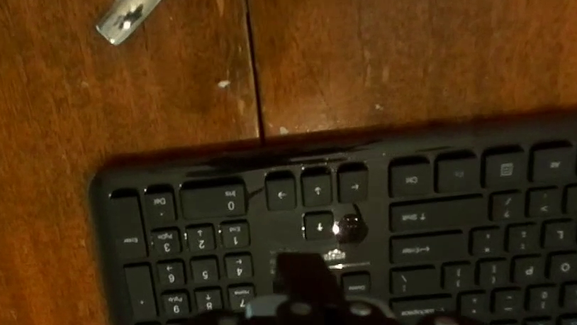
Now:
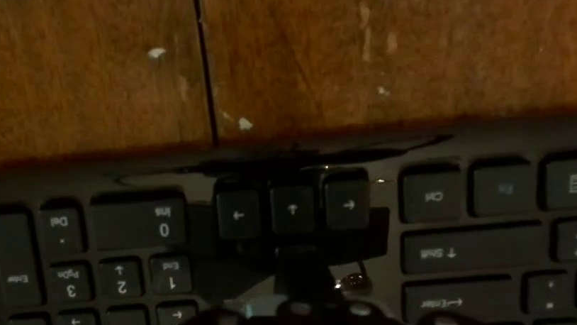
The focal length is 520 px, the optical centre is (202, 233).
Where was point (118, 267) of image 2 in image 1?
[199, 231]
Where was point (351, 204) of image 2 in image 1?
[356, 186]
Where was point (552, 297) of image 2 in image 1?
[489, 244]
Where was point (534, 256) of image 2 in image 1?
[477, 217]
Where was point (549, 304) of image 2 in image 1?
[487, 249]
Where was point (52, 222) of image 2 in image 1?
[154, 202]
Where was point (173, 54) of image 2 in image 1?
[235, 84]
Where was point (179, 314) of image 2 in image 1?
[240, 261]
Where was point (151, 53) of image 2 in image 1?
[220, 84]
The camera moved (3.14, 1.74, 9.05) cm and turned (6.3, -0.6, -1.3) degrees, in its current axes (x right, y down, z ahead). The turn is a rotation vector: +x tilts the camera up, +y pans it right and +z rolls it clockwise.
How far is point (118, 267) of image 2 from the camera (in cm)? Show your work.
In image 1: (199, 231)
Lens distortion: small
Corrected for the turn = (199, 231) rotated by (-6.3, 0.6, 1.3) degrees = (204, 288)
Parallax in x = 204 - 118 = 86 px
Pixels from centre = 204 - 202 = 2 px
Depth = (focal length * move right - pixels from centre * move ahead) / parallax = (520 * 3.14 - 2 * 9.05) / 86 = (1632.8 - 18.1) / 86 = 1614.7 / 86 = 18.8 cm
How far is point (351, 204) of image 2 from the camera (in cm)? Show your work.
In image 1: (356, 186)
Lens distortion: small
Corrected for the turn = (356, 186) rotated by (-6.3, 0.6, 1.3) degrees = (362, 247)
Parallax in y = 247 - 204 = 43 px
Pixels from centre = 247 - 233 = 14 px
Depth = (focal length * move down - pixels from centre * move ahead) / parallax = (520 * 1.74 - 14 * 9.05) / 43 = (904.8 - 126.7) / 43 = 778.1 / 43 = 18.1 cm
